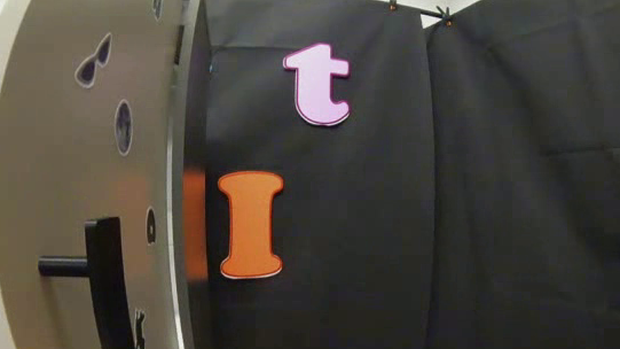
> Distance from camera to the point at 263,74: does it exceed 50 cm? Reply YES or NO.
YES.
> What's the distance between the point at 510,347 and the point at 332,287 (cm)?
55.2 cm.
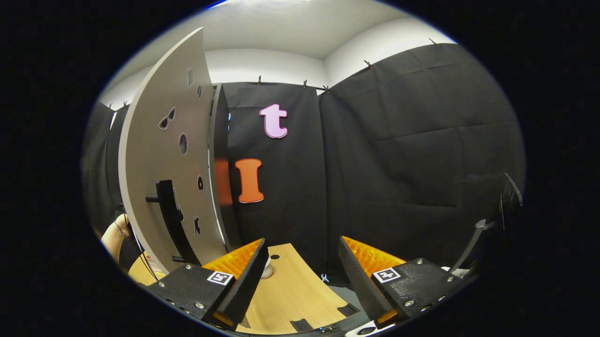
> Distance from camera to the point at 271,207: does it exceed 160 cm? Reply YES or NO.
NO.
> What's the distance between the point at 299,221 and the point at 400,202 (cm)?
72.6 cm.
